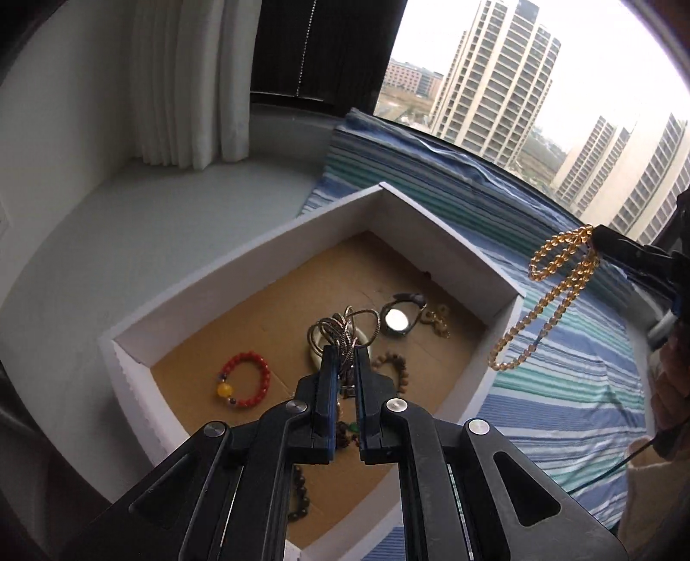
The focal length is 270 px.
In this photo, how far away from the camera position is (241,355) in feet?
1.026

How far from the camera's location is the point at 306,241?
1.267ft

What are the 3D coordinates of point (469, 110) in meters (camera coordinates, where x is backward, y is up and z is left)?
(-0.563, 0.490, -0.354)

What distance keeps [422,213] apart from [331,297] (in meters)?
0.204

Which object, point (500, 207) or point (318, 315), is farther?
point (500, 207)

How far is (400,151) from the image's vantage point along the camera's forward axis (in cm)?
55.1

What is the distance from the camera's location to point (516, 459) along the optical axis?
0.049m

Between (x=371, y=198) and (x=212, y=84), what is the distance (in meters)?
0.454

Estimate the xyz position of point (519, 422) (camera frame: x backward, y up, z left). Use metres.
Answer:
(-0.325, -0.226, -0.293)

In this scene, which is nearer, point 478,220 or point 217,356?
point 217,356

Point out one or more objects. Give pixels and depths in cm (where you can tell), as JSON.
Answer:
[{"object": "striped cloth", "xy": [561, 389]}, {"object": "amber bead strand", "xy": [560, 289]}, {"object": "coiled silver chain", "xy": [341, 332]}, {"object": "white box", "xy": [302, 242], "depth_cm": 37.9}]

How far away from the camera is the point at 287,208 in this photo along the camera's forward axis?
521 mm

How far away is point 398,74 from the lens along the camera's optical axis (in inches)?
21.14

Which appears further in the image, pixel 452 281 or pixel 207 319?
pixel 452 281

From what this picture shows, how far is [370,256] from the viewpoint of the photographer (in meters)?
0.473

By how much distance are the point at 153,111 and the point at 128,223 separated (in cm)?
30.2

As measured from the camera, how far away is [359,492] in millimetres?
241

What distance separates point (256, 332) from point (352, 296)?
15.6cm
